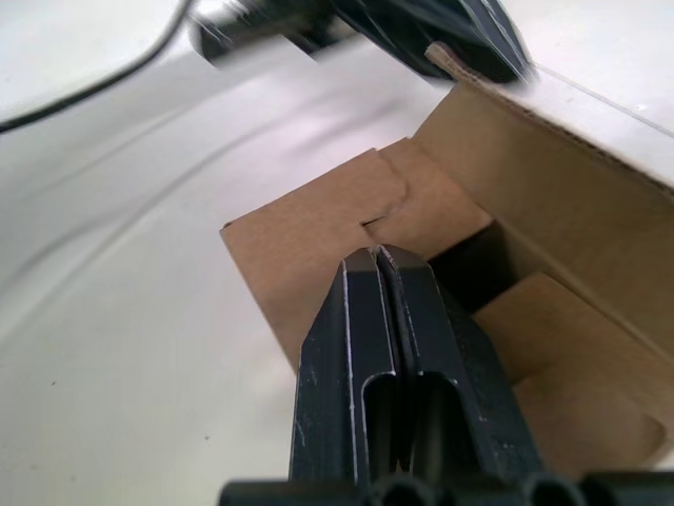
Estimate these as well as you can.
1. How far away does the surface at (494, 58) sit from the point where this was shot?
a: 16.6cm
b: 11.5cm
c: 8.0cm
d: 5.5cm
b
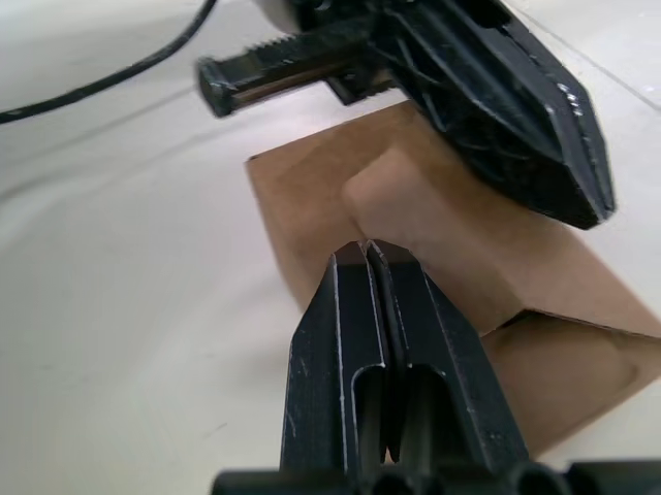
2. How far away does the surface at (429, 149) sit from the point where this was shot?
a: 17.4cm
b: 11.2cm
b
